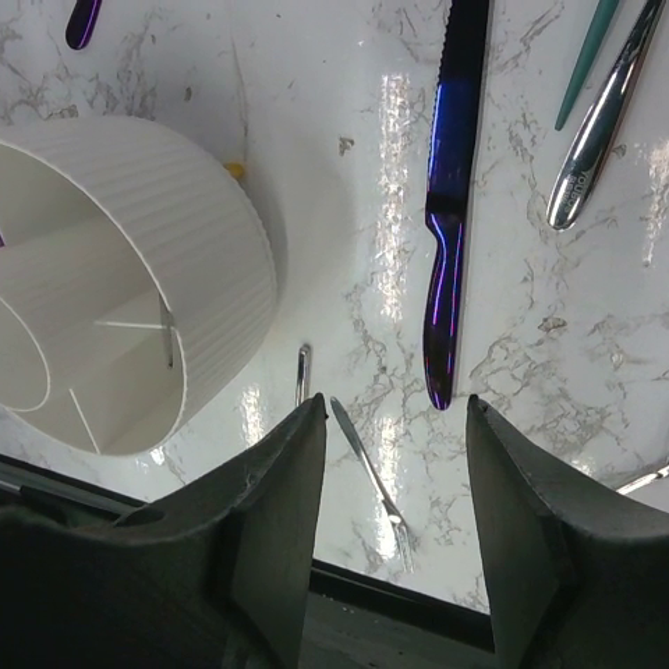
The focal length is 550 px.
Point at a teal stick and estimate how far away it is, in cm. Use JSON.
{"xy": [604, 24], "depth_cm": 19.3}
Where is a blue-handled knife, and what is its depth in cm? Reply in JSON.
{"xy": [457, 96], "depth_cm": 22.3}
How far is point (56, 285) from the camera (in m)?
0.208
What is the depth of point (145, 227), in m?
0.199
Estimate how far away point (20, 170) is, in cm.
21.3
